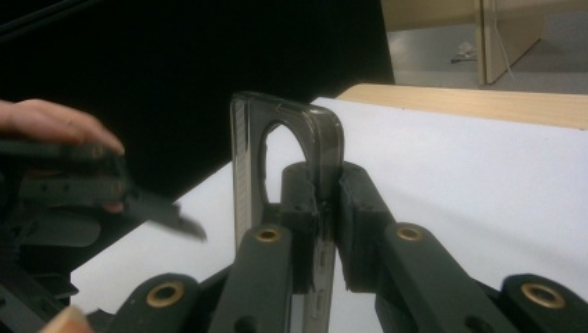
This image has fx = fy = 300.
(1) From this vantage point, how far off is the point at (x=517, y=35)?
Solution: Estimated at 1573mm.
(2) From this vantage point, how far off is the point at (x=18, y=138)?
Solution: Estimated at 146mm.
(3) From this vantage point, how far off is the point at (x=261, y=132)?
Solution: Estimated at 123mm.
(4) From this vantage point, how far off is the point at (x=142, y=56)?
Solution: Estimated at 923mm.
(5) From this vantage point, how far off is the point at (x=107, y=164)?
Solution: Estimated at 155mm.
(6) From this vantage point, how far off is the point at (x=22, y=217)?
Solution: Estimated at 149mm.
